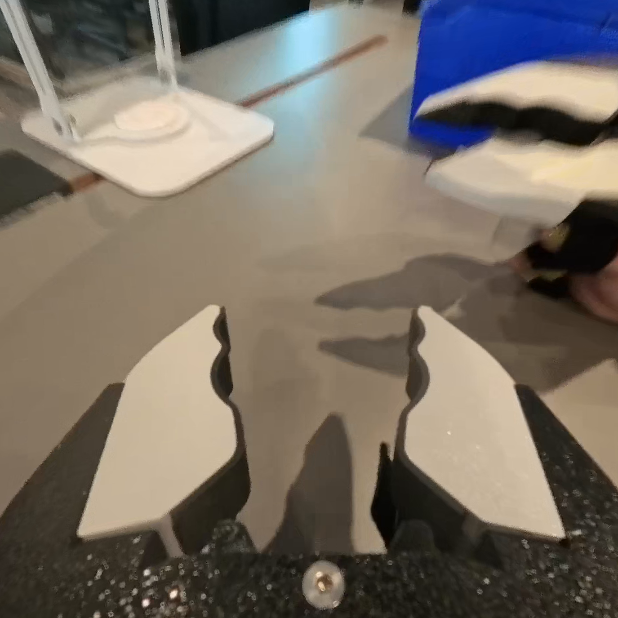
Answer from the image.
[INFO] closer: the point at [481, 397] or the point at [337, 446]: The point at [481, 397].
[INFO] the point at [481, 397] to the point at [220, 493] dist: 0.062 m.
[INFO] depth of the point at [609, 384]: 0.202 m.
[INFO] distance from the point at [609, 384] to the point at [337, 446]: 0.163 m.
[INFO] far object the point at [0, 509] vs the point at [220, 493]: The point at [0, 509].
